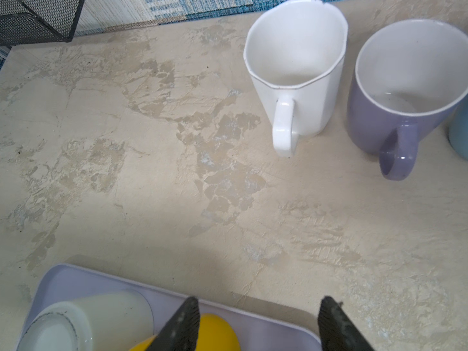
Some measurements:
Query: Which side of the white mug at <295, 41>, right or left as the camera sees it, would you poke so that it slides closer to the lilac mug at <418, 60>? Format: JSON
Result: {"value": "left"}
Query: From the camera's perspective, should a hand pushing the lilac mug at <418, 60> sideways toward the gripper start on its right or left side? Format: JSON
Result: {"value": "right"}
